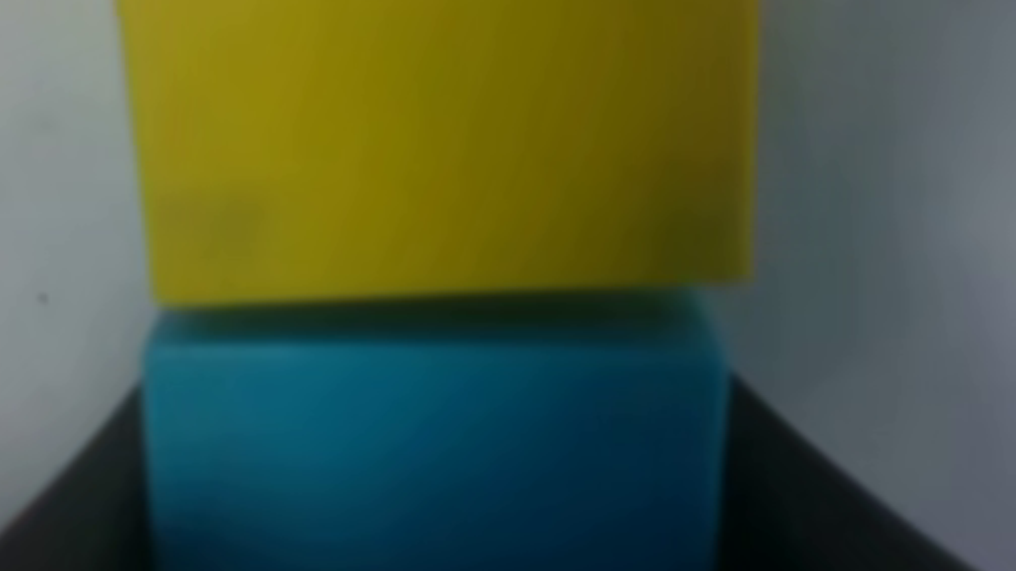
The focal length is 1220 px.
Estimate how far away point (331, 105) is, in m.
0.08
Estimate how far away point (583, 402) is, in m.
0.09
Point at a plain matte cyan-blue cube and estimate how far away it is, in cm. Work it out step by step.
Position in the image: (432, 457)
Edge pixels: (146, 444), (722, 444)
Size in pixels = 722 - 146 = 576 px
Real size ≈ 4.3 cm
Depth = focal length · real size / size in pixels = 1220 · 4.3 / 576 = 9.1 cm
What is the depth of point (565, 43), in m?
0.08
